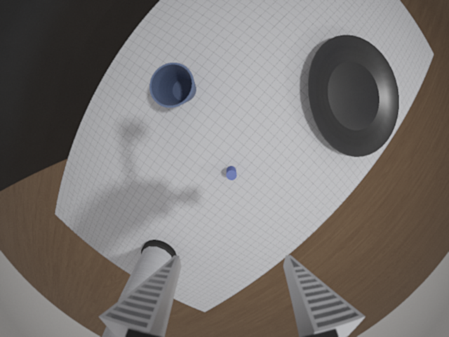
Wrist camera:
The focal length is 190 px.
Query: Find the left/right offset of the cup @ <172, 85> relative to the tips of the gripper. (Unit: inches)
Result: About 4.1in left, I think.
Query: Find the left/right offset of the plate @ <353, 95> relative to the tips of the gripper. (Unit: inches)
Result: About 9.7in right, I think.
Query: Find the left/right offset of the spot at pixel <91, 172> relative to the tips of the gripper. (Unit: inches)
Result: About 12.6in left, I think.
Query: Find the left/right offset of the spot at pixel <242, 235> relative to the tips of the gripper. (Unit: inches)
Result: About 1.0in right, I think.
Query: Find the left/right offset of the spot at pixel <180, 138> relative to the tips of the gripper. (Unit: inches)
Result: About 3.7in left, I think.
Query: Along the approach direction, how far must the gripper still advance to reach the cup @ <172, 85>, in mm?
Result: Around 226mm to go.
